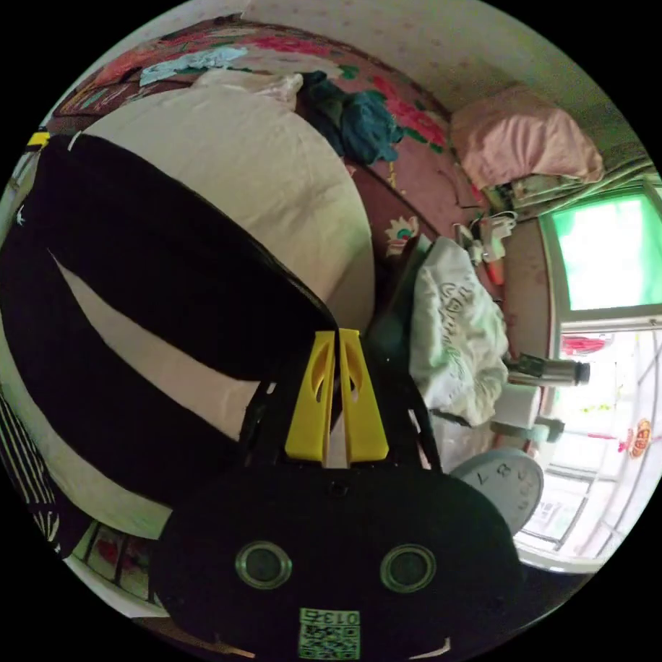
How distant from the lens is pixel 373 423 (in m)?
0.068

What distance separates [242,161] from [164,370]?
0.419 metres

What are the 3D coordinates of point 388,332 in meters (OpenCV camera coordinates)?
(0.087, 0.003, 0.299)

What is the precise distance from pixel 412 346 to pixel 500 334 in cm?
29.1

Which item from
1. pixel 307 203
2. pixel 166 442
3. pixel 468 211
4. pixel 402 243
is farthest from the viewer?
pixel 468 211

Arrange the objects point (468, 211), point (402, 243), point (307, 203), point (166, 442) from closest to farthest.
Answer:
1. point (166, 442)
2. point (307, 203)
3. point (402, 243)
4. point (468, 211)

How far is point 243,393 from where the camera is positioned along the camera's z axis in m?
0.308

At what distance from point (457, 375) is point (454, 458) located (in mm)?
398

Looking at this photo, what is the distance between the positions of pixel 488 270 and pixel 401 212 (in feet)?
1.857

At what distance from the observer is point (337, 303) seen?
0.379 m

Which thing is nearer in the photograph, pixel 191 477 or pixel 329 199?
pixel 191 477

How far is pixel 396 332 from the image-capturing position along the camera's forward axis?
296mm

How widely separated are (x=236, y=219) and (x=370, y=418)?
378mm

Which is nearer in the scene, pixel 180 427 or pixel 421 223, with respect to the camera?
pixel 180 427

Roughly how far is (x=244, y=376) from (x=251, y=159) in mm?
430

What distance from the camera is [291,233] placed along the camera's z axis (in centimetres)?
34.7

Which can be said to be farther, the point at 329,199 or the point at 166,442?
the point at 329,199

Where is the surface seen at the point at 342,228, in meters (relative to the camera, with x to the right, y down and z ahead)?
(0.022, -0.211, 0.388)

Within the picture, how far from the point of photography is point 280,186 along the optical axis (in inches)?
13.32

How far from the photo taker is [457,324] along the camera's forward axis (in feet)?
1.061

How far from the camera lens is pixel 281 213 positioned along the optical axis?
34.0cm

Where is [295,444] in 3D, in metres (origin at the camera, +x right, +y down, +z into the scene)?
(-0.012, 0.038, 0.061)

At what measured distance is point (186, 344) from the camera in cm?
27.0
